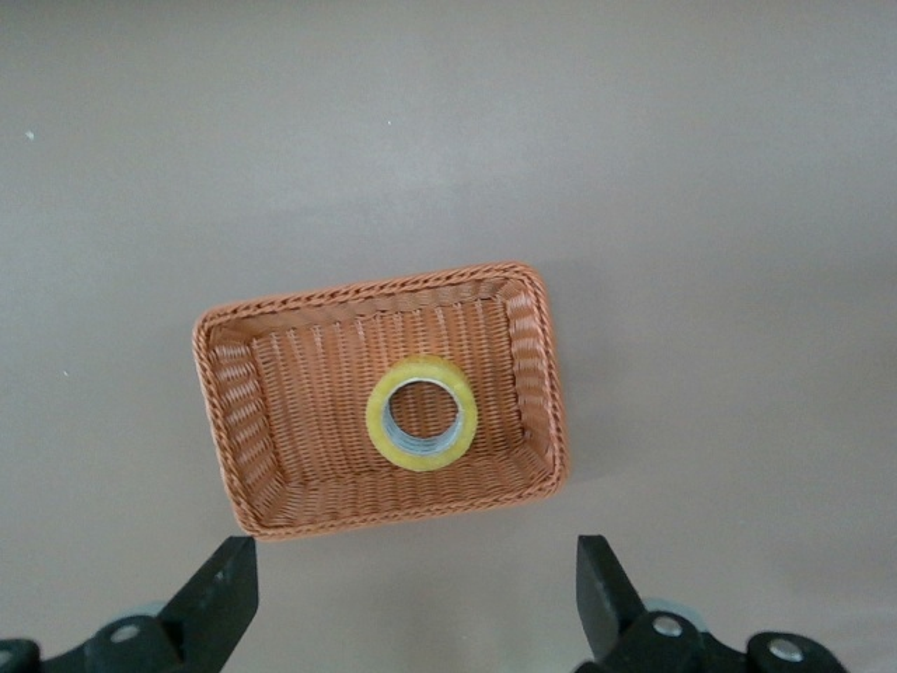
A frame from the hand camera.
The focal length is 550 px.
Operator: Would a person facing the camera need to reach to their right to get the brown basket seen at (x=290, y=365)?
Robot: Yes.
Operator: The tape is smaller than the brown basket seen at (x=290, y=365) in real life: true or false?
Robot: True.
